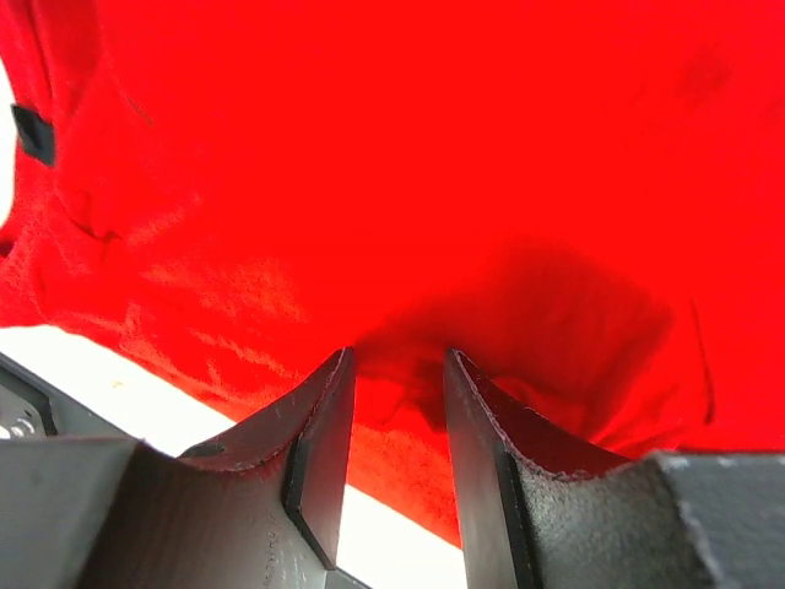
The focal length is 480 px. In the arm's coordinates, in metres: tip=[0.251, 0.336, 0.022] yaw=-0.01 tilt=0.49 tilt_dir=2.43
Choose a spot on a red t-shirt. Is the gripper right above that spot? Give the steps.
Red t-shirt: at (535, 187)
Spot straight below the gripper: (397, 360)
Error right in the picture ≈ 0.033 m
Error up in the picture ≈ 0.060 m
Picture right, in the arm's axes = (cos(yaw), sin(yaw)) = (cos(-0.01), sin(-0.01)) = (1.000, -0.010)
Picture up, in the arm's axes = (-sin(yaw), cos(yaw)) = (0.010, 1.000)
Move = error right × picture right + error up × picture up = 0.033 × (1.000, -0.010) + 0.060 × (0.010, 1.000) = (0.034, 0.060) m
Goal = tip + move = (0.251, 0.336) + (0.034, 0.060) = (0.285, 0.396) m
Length of the move = √(0.034² + 0.060²) = 0.069 m
Lined up (within 0.02 m)? 0.069 ≥ 0.02, so no
